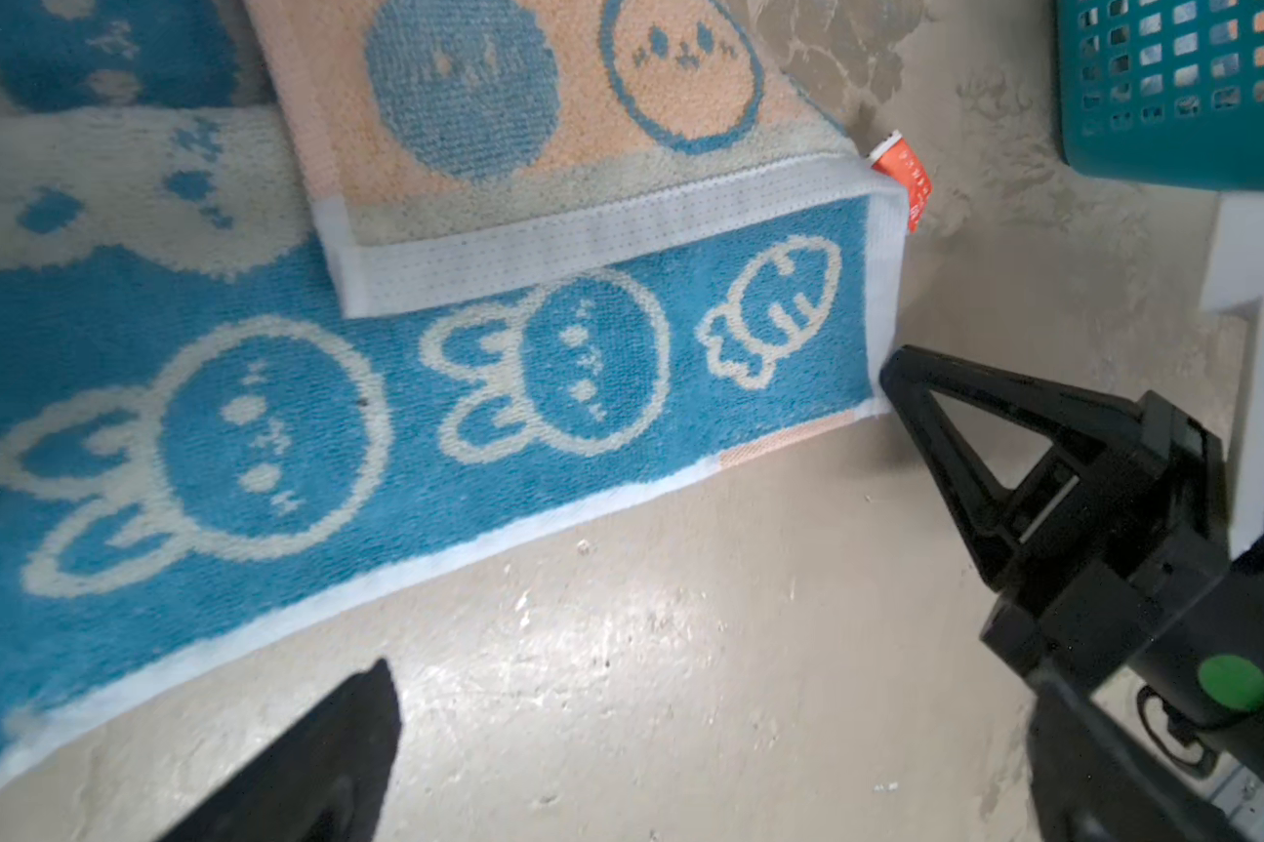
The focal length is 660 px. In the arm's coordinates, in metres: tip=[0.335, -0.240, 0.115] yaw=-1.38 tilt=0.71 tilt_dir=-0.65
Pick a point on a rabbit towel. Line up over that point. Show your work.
Rabbit towel: pixel (542, 115)
Going straight down, the gripper lands at: (506, 539)
Error right in the picture ≈ 0.007 m
Error up in the picture ≈ 0.104 m
Picture right, in the arm's axes = (cos(yaw), sin(yaw)) = (cos(-1.38), sin(-1.38)) = (0.190, -0.982)
Picture up, in the arm's axes = (-sin(yaw), cos(yaw)) = (0.982, 0.190)
Move = error right × picture right + error up × picture up = 0.007 × (0.190, -0.982) + 0.104 × (0.982, 0.190) = (0.103, 0.013) m
Goal = tip + move = (0.335, -0.240) + (0.103, 0.013) = (0.438, -0.227) m
Length of the move = √(0.103² + 0.013²) = 0.104 m
Lined up before moving (within 0.02 m)? 0.104 ≥ 0.02, so no
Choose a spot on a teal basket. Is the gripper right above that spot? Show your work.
Teal basket: pixel (1211, 91)
Going straight down, the gripper lands at: (506, 539)
Error right in the picture ≈ 0.236 m
Error up in the picture ≈ 0.135 m
Picture right, in the arm's axes = (cos(yaw), sin(yaw)) = (cos(-1.38), sin(-1.38)) = (0.190, -0.982)
Picture up, in the arm's axes = (-sin(yaw), cos(yaw)) = (0.982, 0.190)
Move = error right × picture right + error up × picture up = 0.236 × (0.190, -0.982) + 0.135 × (0.982, 0.190) = (0.177, -0.206) m
Goal = tip + move = (0.335, -0.240) + (0.177, -0.206) = (0.512, -0.446) m
Length of the move = √(0.177² + (-0.206)²) = 0.272 m
Lined up (within 0.02 m)? 0.272 ≥ 0.02, so no
